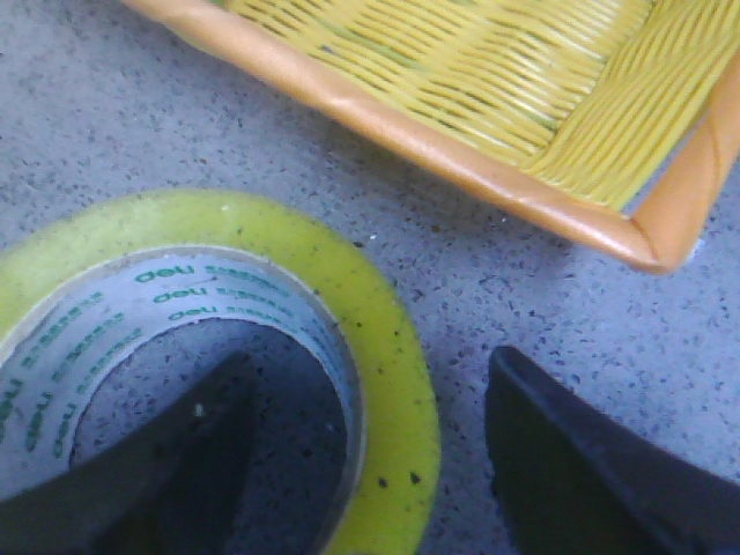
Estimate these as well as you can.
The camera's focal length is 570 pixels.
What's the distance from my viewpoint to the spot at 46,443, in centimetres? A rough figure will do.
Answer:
15cm, roughly.
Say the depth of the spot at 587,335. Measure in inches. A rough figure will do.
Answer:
Approximately 7in.
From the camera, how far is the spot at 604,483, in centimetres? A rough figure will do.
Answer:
It's about 7cm away.
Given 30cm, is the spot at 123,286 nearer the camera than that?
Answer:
Yes.
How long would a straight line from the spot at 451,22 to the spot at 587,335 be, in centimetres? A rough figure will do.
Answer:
~13cm
